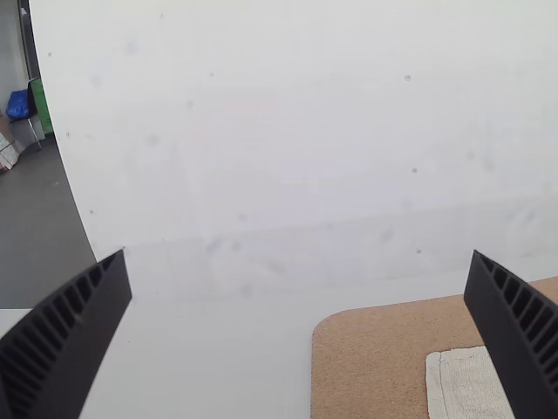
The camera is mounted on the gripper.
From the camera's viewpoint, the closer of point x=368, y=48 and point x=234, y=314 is point x=234, y=314.
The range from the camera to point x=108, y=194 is 0.743 m.
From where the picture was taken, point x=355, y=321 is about 0.449 m away.
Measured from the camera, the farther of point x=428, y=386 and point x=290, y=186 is point x=290, y=186.
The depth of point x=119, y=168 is 0.722 m.
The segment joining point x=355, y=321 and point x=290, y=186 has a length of 0.323 m.
